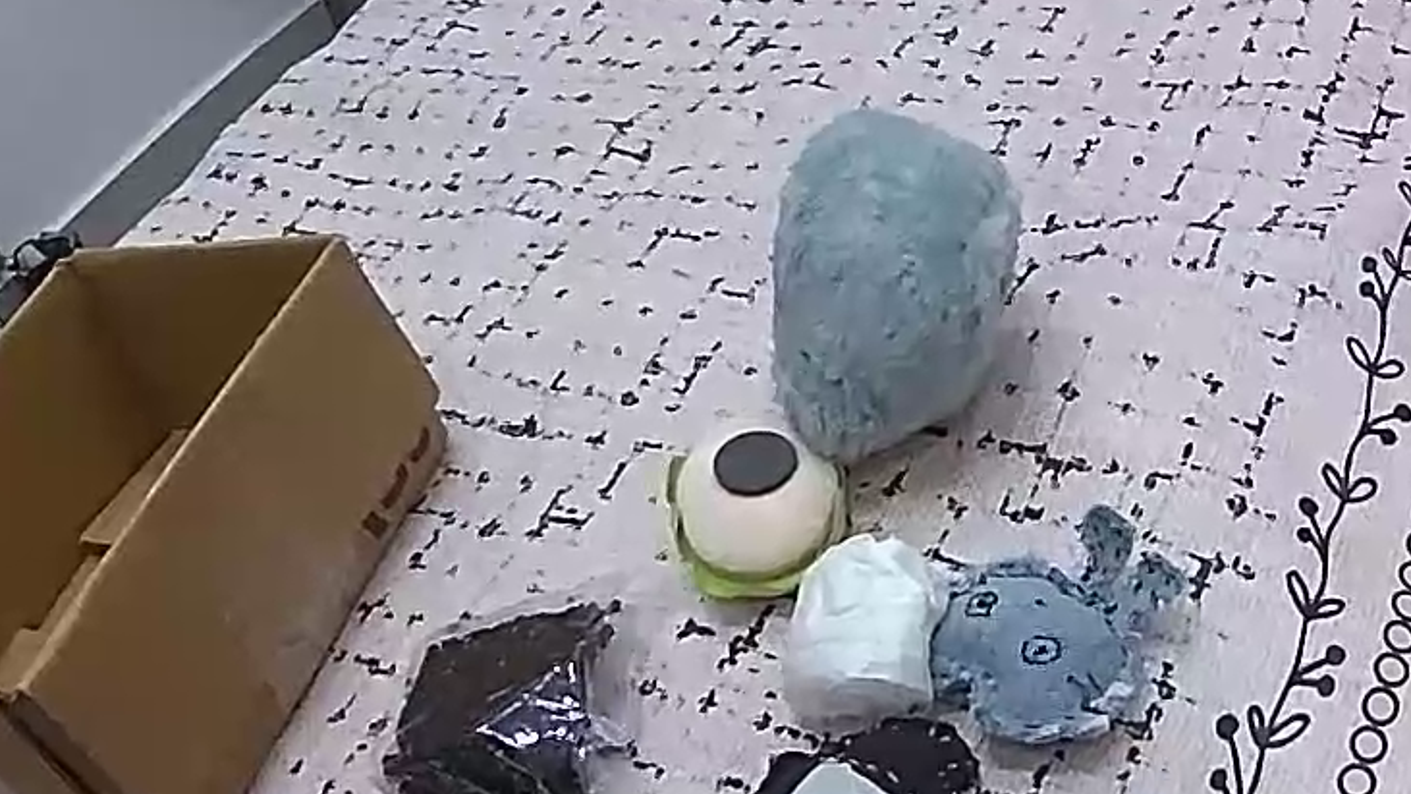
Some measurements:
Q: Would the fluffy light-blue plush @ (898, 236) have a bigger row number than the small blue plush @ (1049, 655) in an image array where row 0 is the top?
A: no
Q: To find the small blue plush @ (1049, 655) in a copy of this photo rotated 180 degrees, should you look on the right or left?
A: left
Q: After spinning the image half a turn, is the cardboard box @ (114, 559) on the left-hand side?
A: no
